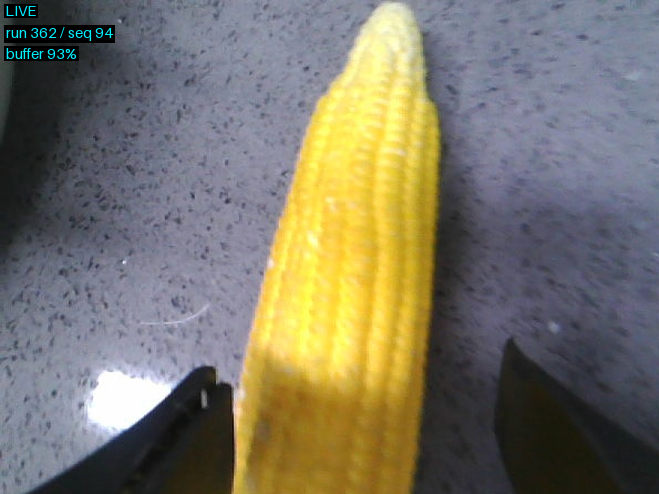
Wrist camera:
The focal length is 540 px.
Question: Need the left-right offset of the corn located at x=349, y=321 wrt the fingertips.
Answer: Left 0.4 centimetres

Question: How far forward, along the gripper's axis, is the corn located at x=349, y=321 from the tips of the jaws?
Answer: Roughly 2.2 centimetres

